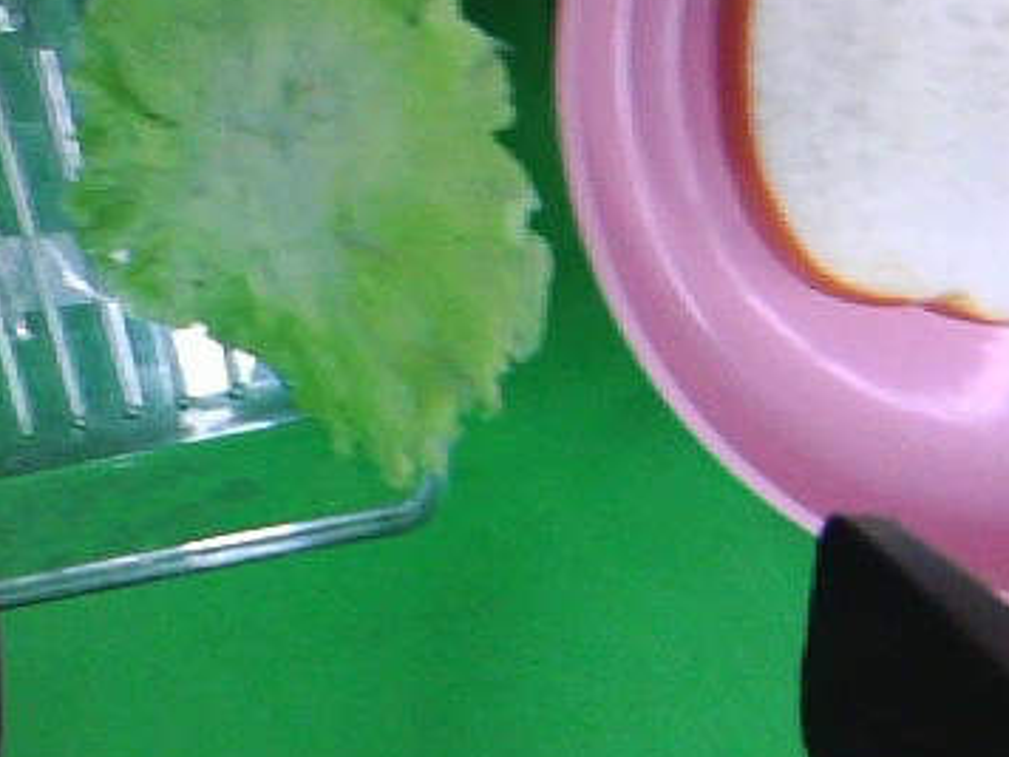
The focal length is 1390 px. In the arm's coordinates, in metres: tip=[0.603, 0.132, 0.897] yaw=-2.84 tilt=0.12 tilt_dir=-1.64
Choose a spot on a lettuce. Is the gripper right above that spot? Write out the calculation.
Lettuce: at (299, 188)
Where the gripper would land: (355, 274)
Error right in the picture ≈ -0.010 m
Error up in the picture ≈ 0.012 m
Picture right, in the arm's axes = (cos(yaw), sin(yaw)) = (cos(-2.84), sin(-2.84)) = (-0.955, -0.297)
Picture up, in the arm's axes = (-sin(yaw), cos(yaw)) = (0.297, -0.955)
Move = error right · picture right + error up · picture up = -0.010 · (-0.955, -0.297) + 0.012 · (0.297, -0.955) = (0.013, -0.008) m
Target = tip + move = (0.603, 0.132) + (0.013, -0.008) = (0.616, 0.124) m
Distance to move = √(0.013² + (-0.008)²) = 0.015 m
Lined up (within 0.02 m)? 0.015 < 0.02, so yes
